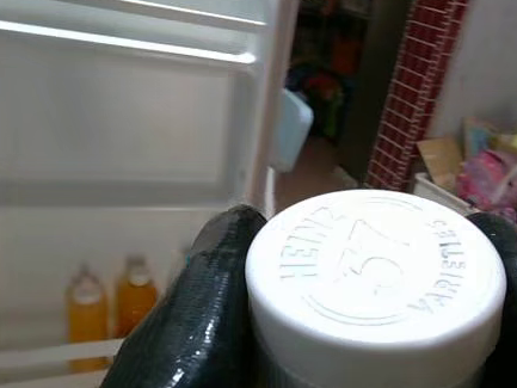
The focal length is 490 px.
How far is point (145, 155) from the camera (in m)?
0.636
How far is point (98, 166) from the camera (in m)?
0.620
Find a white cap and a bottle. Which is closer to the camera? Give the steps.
White cap: pixel (377, 288), depth ≈ 6.4 cm
Bottle: pixel (86, 295), depth ≈ 68.9 cm
Depths: 6.4 < 68.9
Closer to the camera: white cap
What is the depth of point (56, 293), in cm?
69.6
